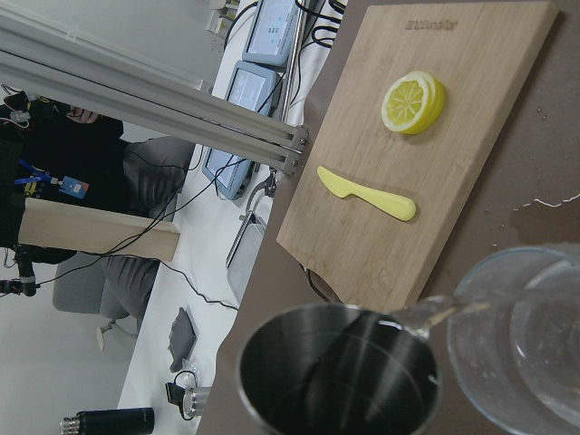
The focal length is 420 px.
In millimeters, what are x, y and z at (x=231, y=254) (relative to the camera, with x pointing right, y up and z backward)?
(-125, -72, -891)

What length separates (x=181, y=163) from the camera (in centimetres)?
129.1

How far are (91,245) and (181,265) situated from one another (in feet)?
0.78

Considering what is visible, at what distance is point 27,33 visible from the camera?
0.42 m

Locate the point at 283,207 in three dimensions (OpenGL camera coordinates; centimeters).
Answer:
(-1.1, 1.9, -62.0)

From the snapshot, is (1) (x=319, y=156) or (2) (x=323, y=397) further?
(1) (x=319, y=156)

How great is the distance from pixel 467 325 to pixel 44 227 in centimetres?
111.9

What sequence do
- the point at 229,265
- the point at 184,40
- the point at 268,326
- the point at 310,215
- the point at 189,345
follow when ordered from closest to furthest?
the point at 268,326
the point at 310,215
the point at 229,265
the point at 189,345
the point at 184,40

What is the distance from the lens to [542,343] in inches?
6.05

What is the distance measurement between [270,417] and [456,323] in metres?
0.11

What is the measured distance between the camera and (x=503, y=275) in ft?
0.51

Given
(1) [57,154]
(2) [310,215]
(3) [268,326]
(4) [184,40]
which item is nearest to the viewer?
(3) [268,326]

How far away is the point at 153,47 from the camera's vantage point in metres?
2.18

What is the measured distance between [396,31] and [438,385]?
0.41 m

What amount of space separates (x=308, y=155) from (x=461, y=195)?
10.05 inches

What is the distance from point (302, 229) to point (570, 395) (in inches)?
16.20

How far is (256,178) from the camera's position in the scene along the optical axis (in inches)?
35.70

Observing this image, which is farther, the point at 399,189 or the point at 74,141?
the point at 74,141

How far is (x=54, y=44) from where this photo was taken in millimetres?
431

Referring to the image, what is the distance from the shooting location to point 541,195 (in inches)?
13.13

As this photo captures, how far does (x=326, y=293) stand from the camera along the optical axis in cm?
50.9

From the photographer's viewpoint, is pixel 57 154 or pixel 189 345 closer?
pixel 189 345

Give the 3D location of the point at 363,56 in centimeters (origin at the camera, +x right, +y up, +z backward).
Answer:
(9.1, 20.4, -52.5)
